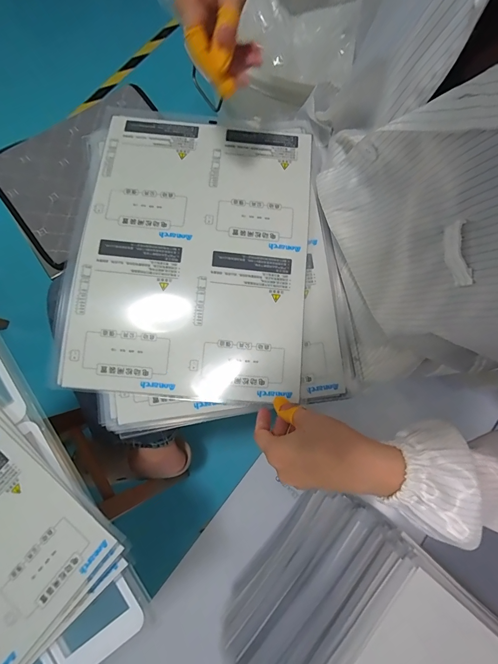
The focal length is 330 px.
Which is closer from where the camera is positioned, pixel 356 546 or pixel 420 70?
pixel 420 70

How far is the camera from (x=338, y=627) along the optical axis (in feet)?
1.548

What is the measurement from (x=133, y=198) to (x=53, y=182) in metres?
0.315

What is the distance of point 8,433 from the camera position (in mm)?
402

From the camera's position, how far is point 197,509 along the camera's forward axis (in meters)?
0.939

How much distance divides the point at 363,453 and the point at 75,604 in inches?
14.23

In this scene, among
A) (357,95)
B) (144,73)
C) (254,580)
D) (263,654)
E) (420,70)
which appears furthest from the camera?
(144,73)

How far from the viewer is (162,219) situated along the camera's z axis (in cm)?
41.9

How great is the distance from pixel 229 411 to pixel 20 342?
3.090 feet

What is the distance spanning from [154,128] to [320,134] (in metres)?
0.230

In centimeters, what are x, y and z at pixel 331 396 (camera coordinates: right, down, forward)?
(10.2, 7.9, 41.2)

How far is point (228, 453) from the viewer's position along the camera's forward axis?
3.262 feet

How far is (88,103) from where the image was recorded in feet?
3.902

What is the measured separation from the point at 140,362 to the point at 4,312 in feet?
3.062

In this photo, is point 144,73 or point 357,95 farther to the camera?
point 144,73

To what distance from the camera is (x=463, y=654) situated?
460 mm

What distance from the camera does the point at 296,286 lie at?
1.367 feet

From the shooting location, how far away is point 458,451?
0.253 m

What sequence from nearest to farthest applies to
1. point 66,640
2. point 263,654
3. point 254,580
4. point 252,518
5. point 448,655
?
point 66,640 → point 448,655 → point 263,654 → point 254,580 → point 252,518

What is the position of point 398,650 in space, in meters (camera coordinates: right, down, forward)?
(0.219, 0.467, 0.487)

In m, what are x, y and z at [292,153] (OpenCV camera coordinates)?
(0.060, -0.243, 0.454)

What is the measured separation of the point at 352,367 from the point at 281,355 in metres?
0.098

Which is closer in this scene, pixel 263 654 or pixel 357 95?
pixel 357 95
